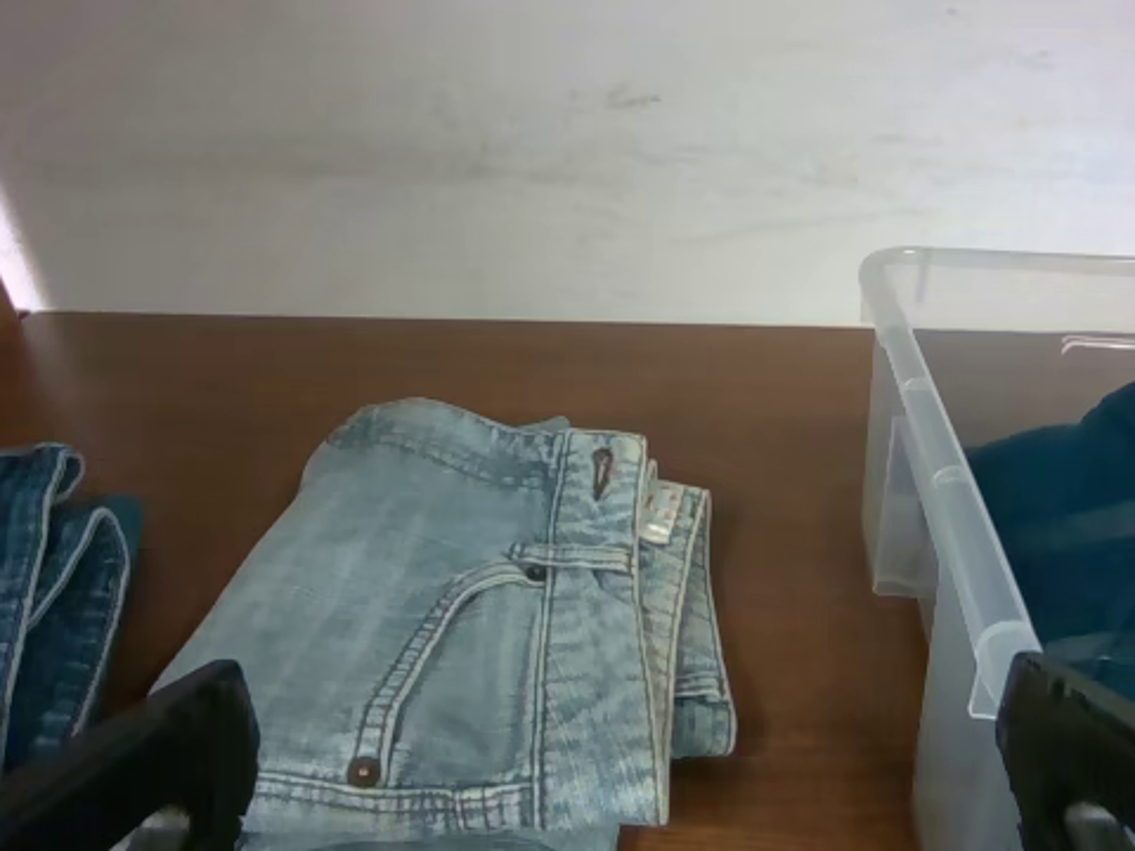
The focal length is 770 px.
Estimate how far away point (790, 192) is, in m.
0.575
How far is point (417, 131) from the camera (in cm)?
57.3
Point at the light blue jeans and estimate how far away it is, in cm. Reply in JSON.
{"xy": [455, 618], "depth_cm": 29.7}
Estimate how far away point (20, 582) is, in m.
0.287
